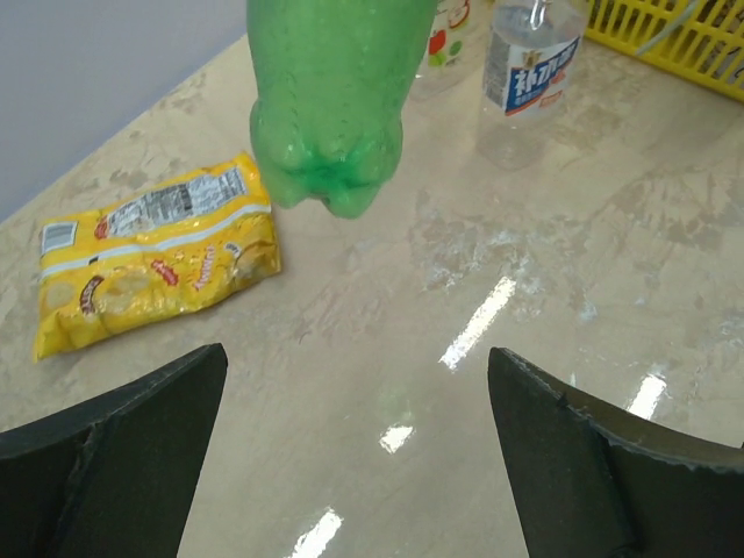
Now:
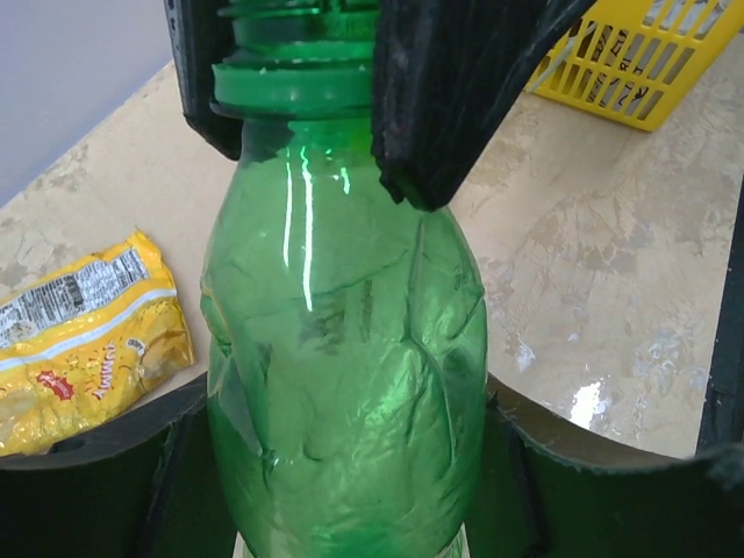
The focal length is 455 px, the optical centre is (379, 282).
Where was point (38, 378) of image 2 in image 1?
[152, 265]
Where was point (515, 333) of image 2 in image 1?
[581, 289]
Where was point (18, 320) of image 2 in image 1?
[139, 215]
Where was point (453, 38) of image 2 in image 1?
moved
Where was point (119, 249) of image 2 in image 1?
[225, 166]
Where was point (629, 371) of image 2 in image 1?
[693, 342]
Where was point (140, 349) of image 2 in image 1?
[236, 252]
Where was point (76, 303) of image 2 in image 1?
[186, 208]
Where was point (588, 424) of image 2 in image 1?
[641, 384]
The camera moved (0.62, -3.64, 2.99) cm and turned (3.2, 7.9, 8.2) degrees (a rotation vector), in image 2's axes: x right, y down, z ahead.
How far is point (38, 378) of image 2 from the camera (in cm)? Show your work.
Same point in image 1: (152, 265)
Lens distortion: small
Corrected for the turn = (152, 265) rotated by (-3.2, -7.9, -8.2) degrees = (69, 330)
Shift in y = 330 - 378 = -48 px
Pixels from centre = 330 - 282 = 48 px
Depth = (focal length * move down - pixels from centre * move ahead) / shift = (455 * (-3.64) - 48 * 2.99) / (-48) = (-1656.2 - 143.52) / (-48) = -1799.72 / (-48) = 37.5 cm
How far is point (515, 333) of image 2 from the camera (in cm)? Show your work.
Same point in image 1: (581, 289)
Lens distortion: small
Corrected for the turn = (581, 289) rotated by (-3.2, -7.9, -8.2) degrees = (511, 290)
Shift in y = 290 - 333 = -43 px
Pixels from centre = 290 - 282 = 8 px
Depth = (focal length * move down - pixels from centre * move ahead) / shift = (455 * (-3.64) - 8 * 2.99) / (-43) = (-1656.2 - 23.92) / (-43) = -1680.12 / (-43) = 39.1 cm
